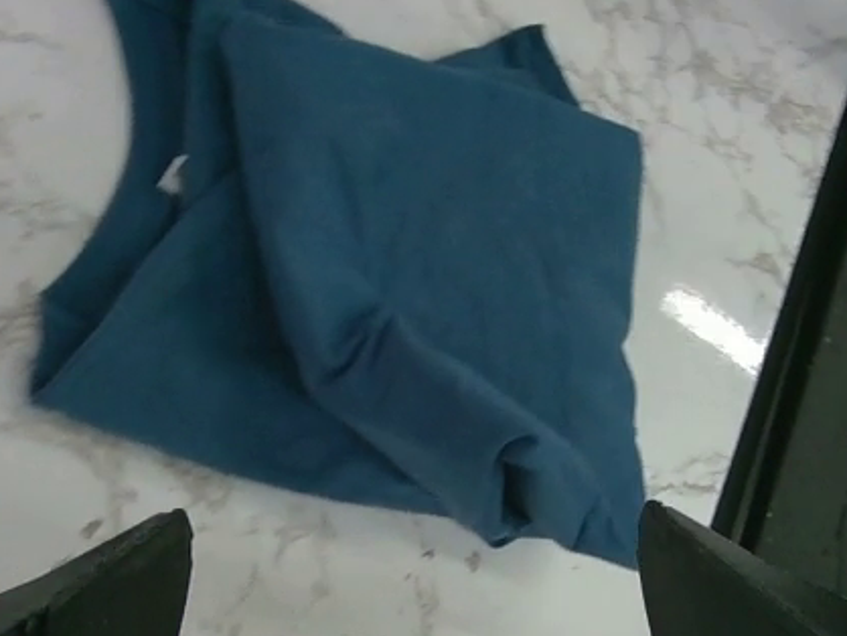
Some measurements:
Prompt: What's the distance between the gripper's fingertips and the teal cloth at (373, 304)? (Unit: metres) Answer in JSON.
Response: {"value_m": 0.17}

